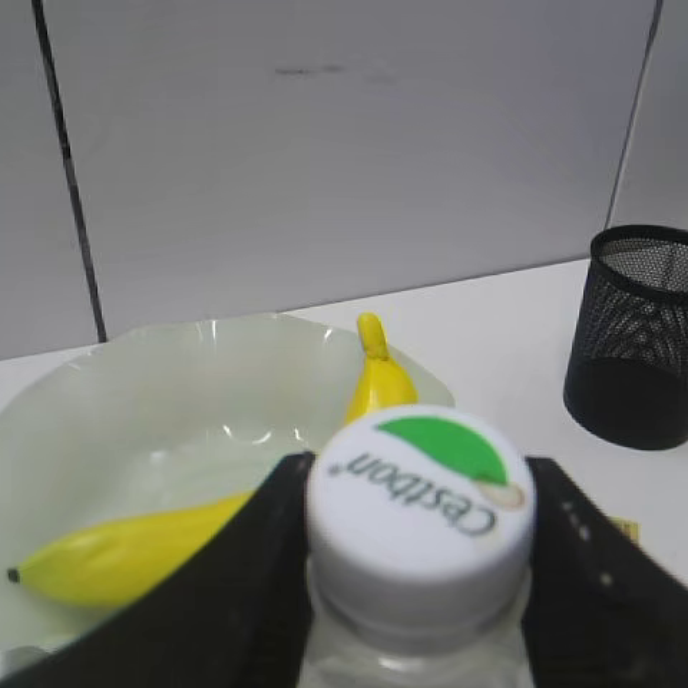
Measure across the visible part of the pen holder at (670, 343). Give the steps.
Physical size: about 12.7 cm
Edge pixels: (635, 447), (676, 229)
Apparent size = sqrt((676 - 635)^2 + (447 - 229)^2) = 222 px
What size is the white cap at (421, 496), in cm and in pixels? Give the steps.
Physical size: about 3.4 cm
Edge pixels: (421, 406), (421, 648)
Apparent size = 648 - 406 = 242 px
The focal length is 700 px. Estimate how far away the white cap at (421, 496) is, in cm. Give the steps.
Depth = focal length * physical size / apparent size = 700 * 3.4 / 242 = 9.8 cm
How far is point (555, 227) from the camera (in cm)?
56.4
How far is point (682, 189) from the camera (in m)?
0.605
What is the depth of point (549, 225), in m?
0.560
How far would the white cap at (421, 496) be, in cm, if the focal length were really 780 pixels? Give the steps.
Depth = focal length * physical size / apparent size = 780 * 3.4 / 242 = 11.0 cm
